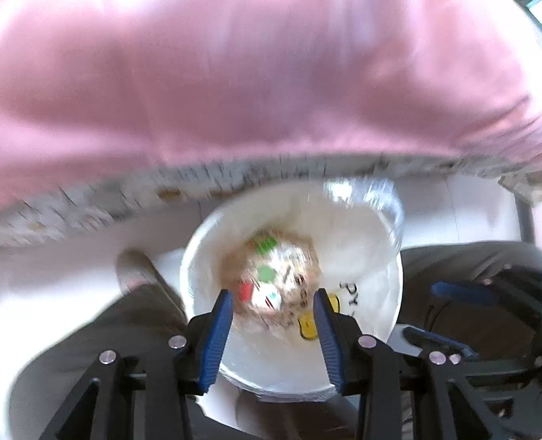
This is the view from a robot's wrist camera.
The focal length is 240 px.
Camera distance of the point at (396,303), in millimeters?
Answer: 257mm
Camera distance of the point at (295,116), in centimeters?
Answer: 11.7cm
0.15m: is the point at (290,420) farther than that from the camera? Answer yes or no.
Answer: yes
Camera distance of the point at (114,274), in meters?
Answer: 0.450m
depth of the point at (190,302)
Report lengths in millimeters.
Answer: 214mm
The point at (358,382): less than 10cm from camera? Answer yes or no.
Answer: yes
